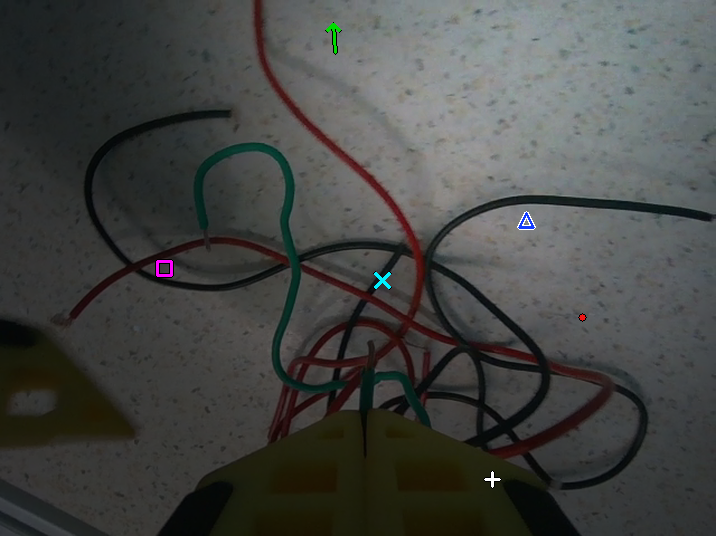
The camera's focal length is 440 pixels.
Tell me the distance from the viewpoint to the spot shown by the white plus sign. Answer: It's about 63 mm away.
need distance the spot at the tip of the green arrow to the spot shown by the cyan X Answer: 102 mm
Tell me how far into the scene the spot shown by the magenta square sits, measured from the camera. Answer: About 199 mm from the camera.
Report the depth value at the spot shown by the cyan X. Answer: Somewhere near 185 mm.
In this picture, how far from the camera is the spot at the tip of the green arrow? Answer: Estimated at 165 mm.
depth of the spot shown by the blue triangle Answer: About 176 mm.
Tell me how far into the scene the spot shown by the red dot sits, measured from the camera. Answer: I'd estimate 184 mm.
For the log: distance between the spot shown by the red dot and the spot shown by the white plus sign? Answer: approx 143 mm
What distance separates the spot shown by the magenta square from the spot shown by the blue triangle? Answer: Close to 159 mm.
